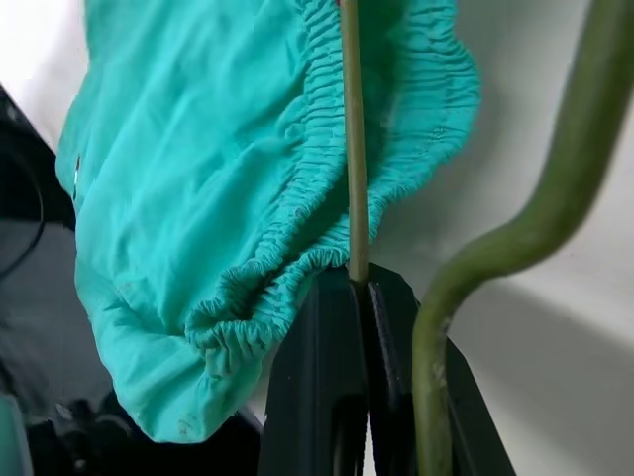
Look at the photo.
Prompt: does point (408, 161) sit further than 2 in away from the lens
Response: Yes.

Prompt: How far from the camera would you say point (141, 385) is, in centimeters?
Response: Approx. 13.3 cm.

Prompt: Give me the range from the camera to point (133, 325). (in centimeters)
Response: Approx. 16.2 cm.

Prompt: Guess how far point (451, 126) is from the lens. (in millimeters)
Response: Approx. 97 mm.

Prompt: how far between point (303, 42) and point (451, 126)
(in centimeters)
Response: Approx. 5.4 cm.

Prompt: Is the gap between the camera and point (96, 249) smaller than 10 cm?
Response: No.

